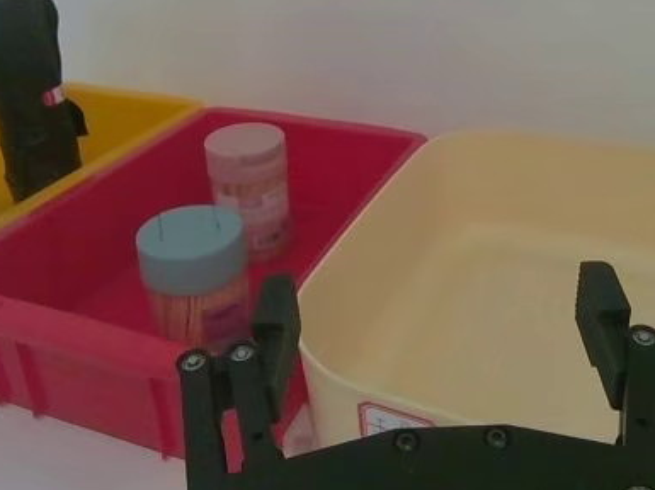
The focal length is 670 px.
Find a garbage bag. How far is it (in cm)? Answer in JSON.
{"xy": [12, 22], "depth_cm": 42.3}
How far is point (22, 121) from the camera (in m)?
0.448
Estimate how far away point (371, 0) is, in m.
0.486
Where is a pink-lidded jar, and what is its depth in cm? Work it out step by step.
Position in the image: (247, 153)
Endpoints: (242, 125), (259, 261)
Apparent span = sqrt((259 - 242)^2 + (261 - 125)^2) = 137 px
Real span: about 8.8 cm
Depth = focal length * real span / apparent span = 670 * 8.8 / 137 = 43.0 cm
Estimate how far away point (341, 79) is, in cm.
53.0
